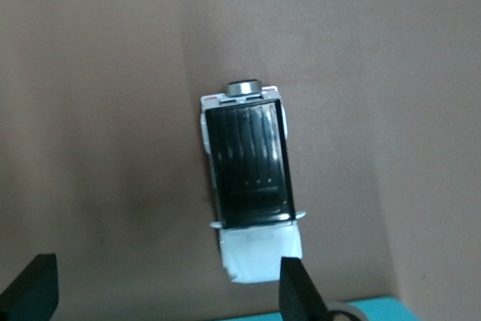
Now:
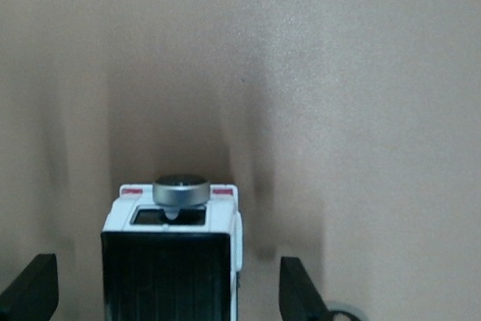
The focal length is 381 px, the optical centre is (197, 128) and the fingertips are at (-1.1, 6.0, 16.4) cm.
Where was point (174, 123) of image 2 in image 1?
[229, 53]
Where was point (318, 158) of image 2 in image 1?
[326, 64]
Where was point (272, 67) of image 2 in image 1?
[288, 8]
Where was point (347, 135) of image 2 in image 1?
[343, 46]
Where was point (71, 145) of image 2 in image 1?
[160, 79]
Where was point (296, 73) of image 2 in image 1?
[304, 10]
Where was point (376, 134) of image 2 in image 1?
[363, 43]
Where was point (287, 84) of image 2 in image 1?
[299, 19]
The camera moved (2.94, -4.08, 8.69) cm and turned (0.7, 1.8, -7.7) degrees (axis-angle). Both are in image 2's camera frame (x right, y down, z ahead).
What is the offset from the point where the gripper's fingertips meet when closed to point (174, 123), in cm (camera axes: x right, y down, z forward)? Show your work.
Match in image 1: (229, 53)
Lens distortion: small
Without the rotation = (229, 53) rotated by (-0.7, -1.8, 7.7) degrees = (226, 62)
Disparity in y = 62 - 123 = -61 px
Pixels from centre = 62 - 128 = -66 px
Depth = (focal length * move down - pixels from centre * move ahead) / disparity = (381 * (-4.08) - (-66) * 8.69) / (-61) = (-1554.48 - (-573.54)) / (-61) = -980.94 / (-61) = 16.1 cm
Right of the camera = (x - centre x) * depth / focal length = (174 - 197) * 16.1 / 381 = -1.0 cm
Down from the camera = (y - centre y) * depth / focal length = (123 - 128) * 16.1 / 381 = -0.2 cm
Offset = (right, down, depth) - fingertips = (-1.0, -0.2, 16.1) - (-1.1, 6.0, 16.4) = (0.1, -6.2, -0.3) cm
Between the fingers? no
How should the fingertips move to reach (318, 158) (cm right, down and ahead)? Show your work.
Match in image 1: (326, 64)
Lens distortion: small
Without the rotation = (326, 64) rotated by (-0.7, -1.8, 7.7) degrees = (320, 86)
Disparity in y = 86 - 158 = -72 px
Pixels from centre = 86 - 128 = -42 px
Depth = (focal length * move down - pixels from centre * move ahead) / disparity = (381 * (-4.08) - (-42) * 8.69) / (-72) = (-1554.48 - (-364.98)) / (-72) = -1189.5 / (-72) = 16.5 cm
Right of the camera = (x - centre x) * depth / focal length = (318 - 197) * 16.5 / 381 = 5.2 cm
Down from the camera = (y - centre y) * depth / focal length = (158 - 128) * 16.5 / 381 = 1.3 cm
Offset = (right, down, depth) - fingertips = (5.2, 1.3, 16.5) - (-1.1, 6.0, 16.4) = (6.3, -4.7, 0.1) cm
Between the fingers? no
